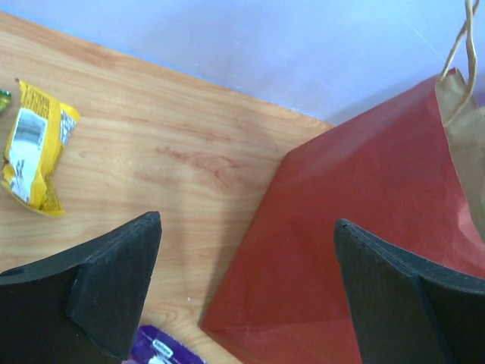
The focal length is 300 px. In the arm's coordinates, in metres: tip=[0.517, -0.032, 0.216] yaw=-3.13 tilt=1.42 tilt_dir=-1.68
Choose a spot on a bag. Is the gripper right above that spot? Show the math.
Bag: pixel (371, 220)
Where the gripper would land: (124, 279)
Error right in the picture: about 0.132 m
Error up in the picture: about 0.036 m
Picture right, in the arm's axes = (cos(yaw), sin(yaw)) = (cos(-3.13), sin(-3.13)) = (-1.000, -0.012)
Picture up, in the arm's axes = (-sin(yaw), cos(yaw)) = (0.012, -1.000)
Move = error right * picture right + error up * picture up = 0.132 * (-1.000, -0.012) + 0.036 * (0.012, -1.000) = (-0.132, -0.038) m
Goal = tip + move = (0.517, -0.032) + (-0.132, -0.038) = (0.385, -0.070) m
Length of the move = sqrt((-0.132)^2 + (-0.038)^2) = 0.137 m
Lined up (within 0.02 m)? 0.137 >= 0.02, so no
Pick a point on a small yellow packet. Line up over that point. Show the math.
Small yellow packet: pixel (34, 148)
Where the gripper would land: (124, 279)
Error right in the picture: about -0.106 m
Error up in the picture: about 0.081 m
Picture right, in the arm's axes = (cos(yaw), sin(yaw)) = (cos(-3.13), sin(-3.13)) = (-1.000, -0.012)
Picture up, in the arm's axes = (-sin(yaw), cos(yaw)) = (0.012, -1.000)
Move = error right * picture right + error up * picture up = -0.106 * (-1.000, -0.012) + 0.081 * (0.012, -1.000) = (0.107, -0.080) m
Goal = tip + move = (0.517, -0.032) + (0.107, -0.080) = (0.624, -0.112) m
Length of the move = sqrt(0.107^2 + (-0.080)^2) = 0.134 m
Already lined up (within 0.02 m)? 0.134 >= 0.02, so no
